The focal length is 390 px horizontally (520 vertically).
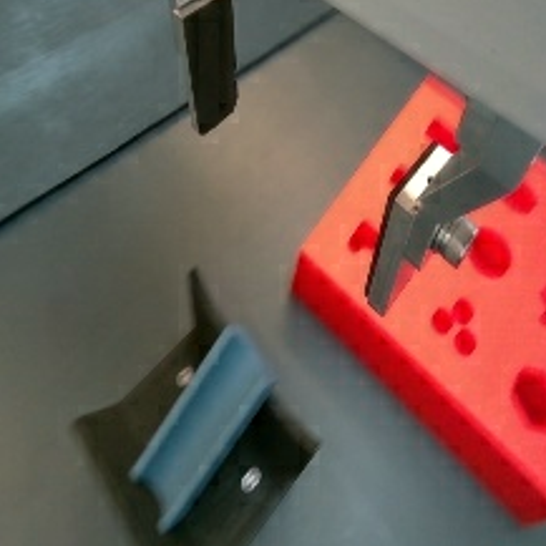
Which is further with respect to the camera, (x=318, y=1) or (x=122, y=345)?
(x=318, y=1)

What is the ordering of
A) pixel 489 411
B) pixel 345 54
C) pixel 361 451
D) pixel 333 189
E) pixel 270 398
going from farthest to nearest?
pixel 345 54, pixel 333 189, pixel 361 451, pixel 489 411, pixel 270 398

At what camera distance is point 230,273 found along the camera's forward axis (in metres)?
0.35

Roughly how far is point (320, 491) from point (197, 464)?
0.10 metres

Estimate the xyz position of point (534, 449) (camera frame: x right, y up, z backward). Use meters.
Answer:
(0.181, -0.092, -0.271)

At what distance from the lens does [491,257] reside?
1.152 feet

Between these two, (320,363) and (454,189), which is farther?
(320,363)

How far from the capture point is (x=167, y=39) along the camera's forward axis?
40.2 centimetres

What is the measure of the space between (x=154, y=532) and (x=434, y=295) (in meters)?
0.24

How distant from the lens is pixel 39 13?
0.34 meters

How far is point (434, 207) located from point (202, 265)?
275 mm

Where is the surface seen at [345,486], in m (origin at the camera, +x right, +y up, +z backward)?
(0.055, -0.120, -0.296)

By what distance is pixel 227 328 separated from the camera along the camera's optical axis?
24.6cm

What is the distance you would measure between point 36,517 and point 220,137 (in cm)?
29.5

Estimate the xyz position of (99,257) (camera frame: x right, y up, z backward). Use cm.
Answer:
(-15.3, 1.0, -34.4)

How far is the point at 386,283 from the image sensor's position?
0.402 ft

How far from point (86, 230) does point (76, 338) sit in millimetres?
79

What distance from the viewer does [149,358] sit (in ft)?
1.03

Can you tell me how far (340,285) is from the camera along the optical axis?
304 mm

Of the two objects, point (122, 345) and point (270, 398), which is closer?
point (270, 398)

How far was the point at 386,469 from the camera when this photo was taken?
30.4cm

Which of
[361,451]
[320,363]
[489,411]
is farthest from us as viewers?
[320,363]

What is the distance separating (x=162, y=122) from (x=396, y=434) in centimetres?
32.1
